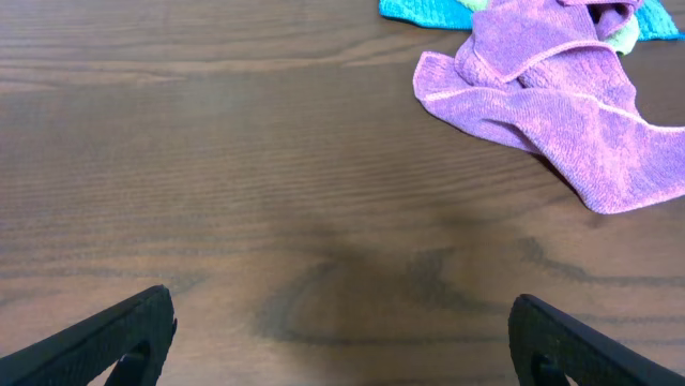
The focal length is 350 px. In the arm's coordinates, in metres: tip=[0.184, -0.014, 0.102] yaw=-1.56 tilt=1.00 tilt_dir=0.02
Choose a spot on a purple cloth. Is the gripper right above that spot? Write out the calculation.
Purple cloth: pixel (536, 92)
Going straight down, the gripper lands at: (342, 365)
Offset right in the image ≈ 0.135 m
Offset up in the image ≈ 0.165 m
Image right, in the arm's axes = (cos(yaw), sin(yaw)) = (cos(-1.56), sin(-1.56)) = (0.011, -1.000)
Image up, in the arm's axes = (-sin(yaw), cos(yaw)) = (1.000, 0.011)
Move = offset right × image right + offset up × image up = 0.135 × (0.011, -1.000) + 0.165 × (1.000, 0.011) = (0.166, -0.133) m
Goal = tip + move = (0.184, -0.014) + (0.166, -0.133) = (0.350, -0.147) m
Distance to move = √(0.166² + (-0.133)²) = 0.213 m
Lined up (within 0.02 m)? 0.213 ≥ 0.02, so no
